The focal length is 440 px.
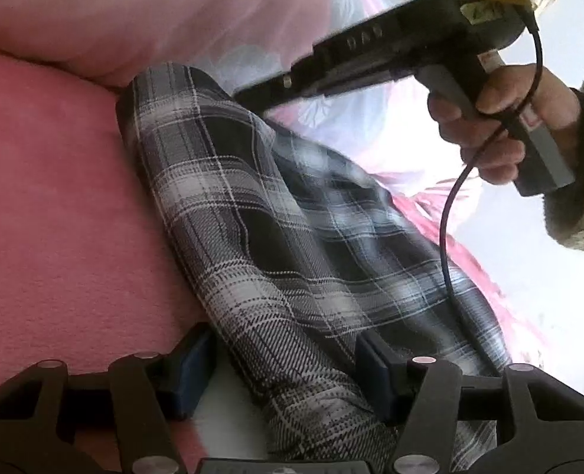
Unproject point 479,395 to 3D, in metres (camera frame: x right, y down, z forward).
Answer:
(0.041, 0.035, 0.087)

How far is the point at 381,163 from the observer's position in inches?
23.51

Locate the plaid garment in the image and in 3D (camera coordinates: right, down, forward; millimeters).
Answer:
(284, 226), at (-3, -5, 207)

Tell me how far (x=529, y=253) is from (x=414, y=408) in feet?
5.414

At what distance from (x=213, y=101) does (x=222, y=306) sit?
12.5 cm

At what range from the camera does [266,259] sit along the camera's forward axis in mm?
181

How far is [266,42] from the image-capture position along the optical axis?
323 mm

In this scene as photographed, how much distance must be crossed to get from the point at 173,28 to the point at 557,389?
0.285 m

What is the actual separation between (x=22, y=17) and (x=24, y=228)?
15.8 centimetres

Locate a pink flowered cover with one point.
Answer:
[432,226]

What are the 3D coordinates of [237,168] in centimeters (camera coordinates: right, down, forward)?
(-2.6, -3.2, 20.7)

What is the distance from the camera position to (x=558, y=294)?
140.7 cm

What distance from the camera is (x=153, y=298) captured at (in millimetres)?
153

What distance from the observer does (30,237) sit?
4.99 inches

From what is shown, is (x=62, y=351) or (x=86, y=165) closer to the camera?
(x=62, y=351)

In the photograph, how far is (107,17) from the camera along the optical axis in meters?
0.229

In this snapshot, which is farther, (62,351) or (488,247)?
(488,247)

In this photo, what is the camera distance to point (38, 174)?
152 millimetres

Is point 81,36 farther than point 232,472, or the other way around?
point 81,36
